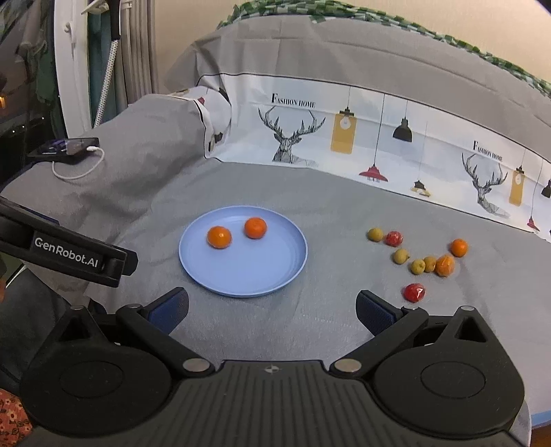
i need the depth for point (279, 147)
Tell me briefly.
Maybe 28.5 inches.

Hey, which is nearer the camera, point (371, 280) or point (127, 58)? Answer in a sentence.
Point (371, 280) is in front.

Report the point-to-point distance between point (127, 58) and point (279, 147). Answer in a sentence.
The distance is about 27.1 inches.

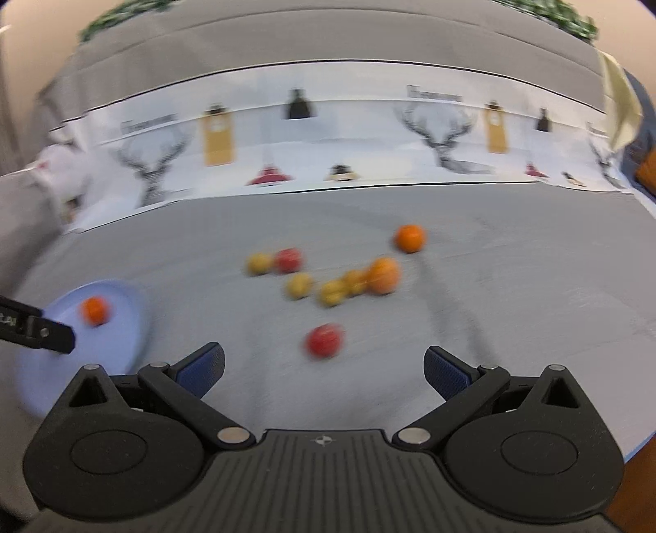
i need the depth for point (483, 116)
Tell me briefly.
Maybe 22.7 inches.

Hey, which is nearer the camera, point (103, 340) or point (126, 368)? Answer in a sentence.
Point (126, 368) is in front.

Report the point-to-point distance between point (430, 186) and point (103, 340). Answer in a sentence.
The distance is about 22.4 inches.

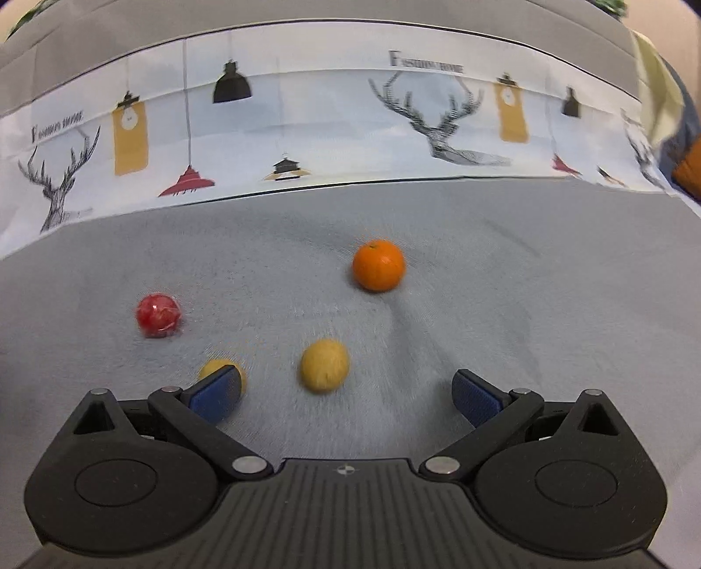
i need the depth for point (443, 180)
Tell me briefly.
Maybe 15.1 inches.

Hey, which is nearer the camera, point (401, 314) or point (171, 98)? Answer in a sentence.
Point (401, 314) is in front.

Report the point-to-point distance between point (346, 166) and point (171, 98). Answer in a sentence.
The distance is about 11.3 inches.

